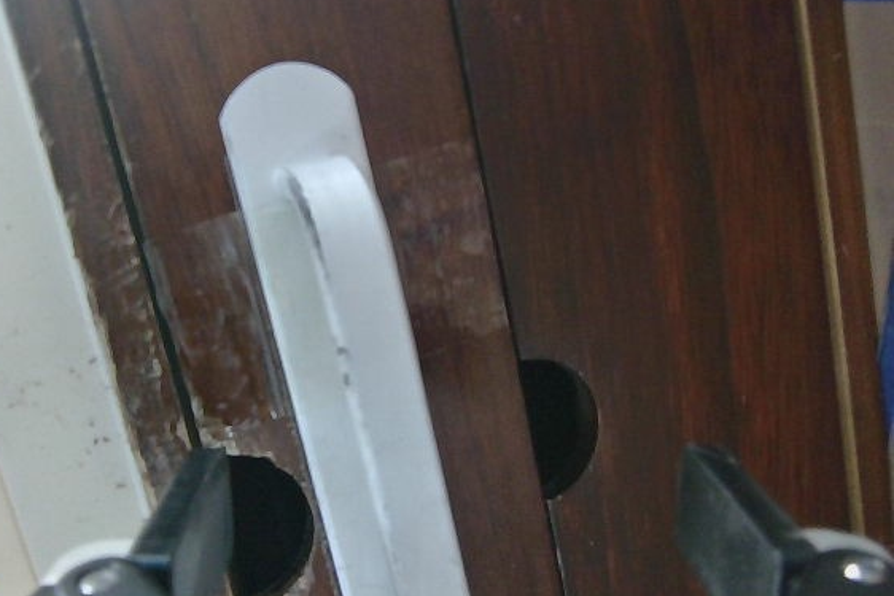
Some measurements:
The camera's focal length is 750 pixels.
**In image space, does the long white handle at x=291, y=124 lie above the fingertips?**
Yes.

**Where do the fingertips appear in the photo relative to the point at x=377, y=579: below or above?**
Above.

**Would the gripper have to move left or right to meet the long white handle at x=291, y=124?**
Left.

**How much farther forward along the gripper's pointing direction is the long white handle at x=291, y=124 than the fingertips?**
Approx. 1.4 centimetres.

